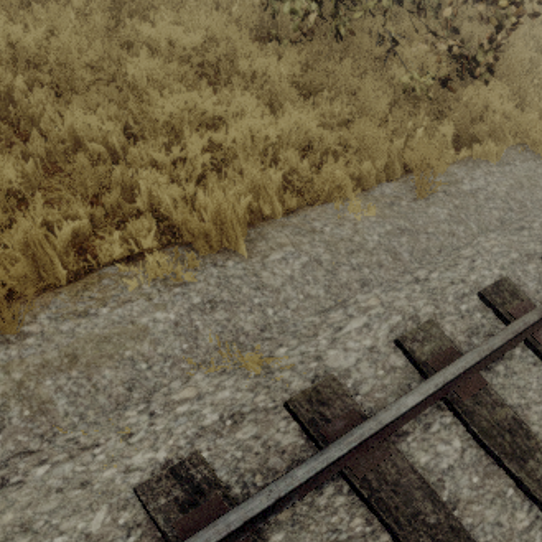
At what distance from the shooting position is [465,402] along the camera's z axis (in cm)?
347

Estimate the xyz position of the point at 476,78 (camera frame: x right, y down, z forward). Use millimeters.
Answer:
(2985, -2703, 7777)

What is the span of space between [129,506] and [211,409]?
28.8 inches

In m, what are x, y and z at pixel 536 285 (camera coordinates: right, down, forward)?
(2.42, 0.13, 4.56)

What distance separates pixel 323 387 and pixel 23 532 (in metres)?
1.80

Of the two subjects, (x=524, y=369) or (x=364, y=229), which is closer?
(x=524, y=369)

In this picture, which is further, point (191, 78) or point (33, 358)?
point (191, 78)

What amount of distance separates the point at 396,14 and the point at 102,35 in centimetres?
478

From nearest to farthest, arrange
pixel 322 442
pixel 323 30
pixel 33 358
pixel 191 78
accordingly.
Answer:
pixel 322 442 < pixel 33 358 < pixel 191 78 < pixel 323 30

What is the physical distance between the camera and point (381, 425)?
120 inches

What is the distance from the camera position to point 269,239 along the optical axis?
4.63 m

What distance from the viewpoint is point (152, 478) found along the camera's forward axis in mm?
2813

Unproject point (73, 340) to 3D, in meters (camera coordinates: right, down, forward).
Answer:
(-1.24, 0.48, 3.60)

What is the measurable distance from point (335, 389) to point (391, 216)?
2.26 meters

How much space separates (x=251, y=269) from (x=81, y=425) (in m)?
1.73

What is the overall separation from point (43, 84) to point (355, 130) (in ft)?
10.1

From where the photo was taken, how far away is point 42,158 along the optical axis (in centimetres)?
546

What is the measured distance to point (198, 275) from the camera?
13.7 ft

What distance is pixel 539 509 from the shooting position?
304 centimetres

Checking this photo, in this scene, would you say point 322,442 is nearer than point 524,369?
Yes

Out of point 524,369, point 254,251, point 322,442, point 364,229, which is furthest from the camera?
point 364,229

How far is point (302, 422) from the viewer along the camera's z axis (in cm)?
318

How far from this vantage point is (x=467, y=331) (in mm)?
4021
